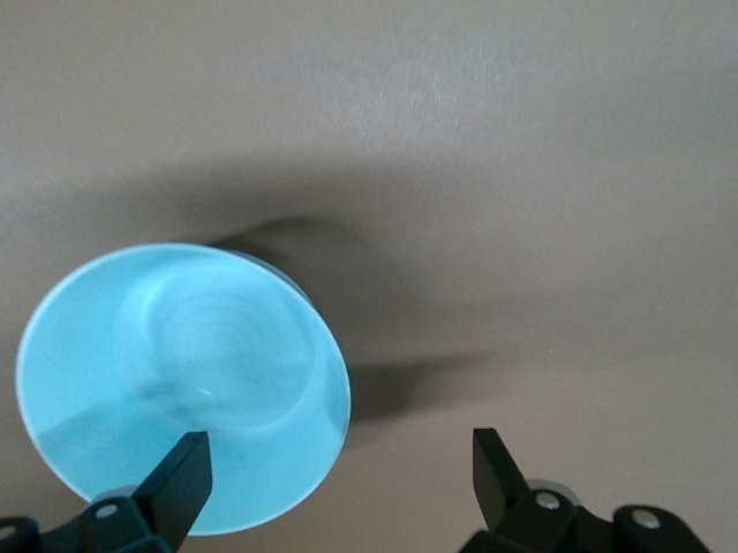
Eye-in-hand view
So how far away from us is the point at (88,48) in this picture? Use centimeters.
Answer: The point at (88,48) sits about 17.4 cm away.
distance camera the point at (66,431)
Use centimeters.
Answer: Somewhere near 18.2 cm.
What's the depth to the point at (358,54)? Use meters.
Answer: 0.179 m or so.
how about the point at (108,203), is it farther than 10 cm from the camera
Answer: yes
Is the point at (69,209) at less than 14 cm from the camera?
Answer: no
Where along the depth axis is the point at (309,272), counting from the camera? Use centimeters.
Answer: 20.3 cm, roughly.
